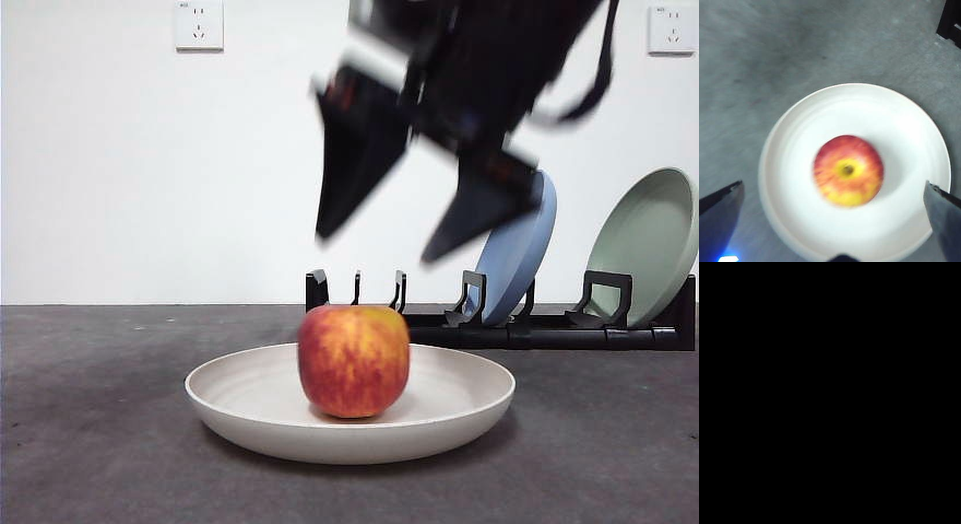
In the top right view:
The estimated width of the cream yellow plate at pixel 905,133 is 20cm.
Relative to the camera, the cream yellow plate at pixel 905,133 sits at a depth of 29cm.
